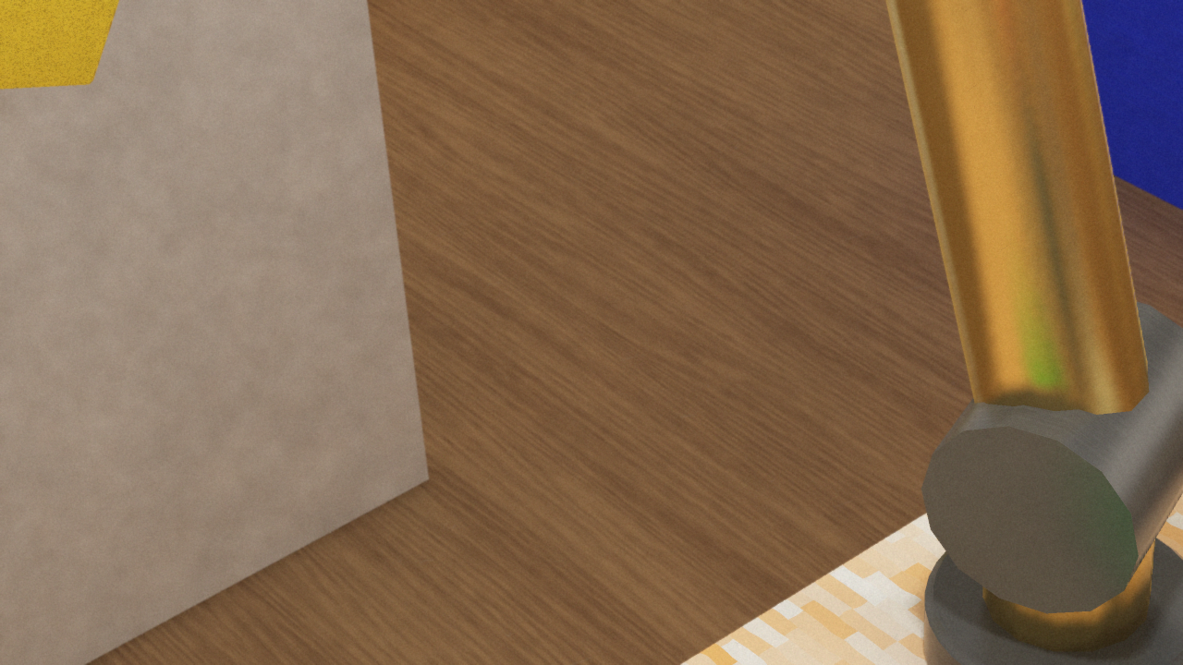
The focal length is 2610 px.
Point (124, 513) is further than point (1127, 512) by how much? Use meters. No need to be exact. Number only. 1.4
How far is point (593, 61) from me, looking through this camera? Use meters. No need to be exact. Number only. 3.5
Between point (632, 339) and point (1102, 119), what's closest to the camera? point (1102, 119)
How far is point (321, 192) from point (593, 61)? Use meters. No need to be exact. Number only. 1.0
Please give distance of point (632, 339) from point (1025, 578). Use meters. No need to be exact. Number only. 1.8
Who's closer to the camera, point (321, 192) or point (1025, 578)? point (1025, 578)
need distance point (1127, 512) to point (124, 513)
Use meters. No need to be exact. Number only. 1.6
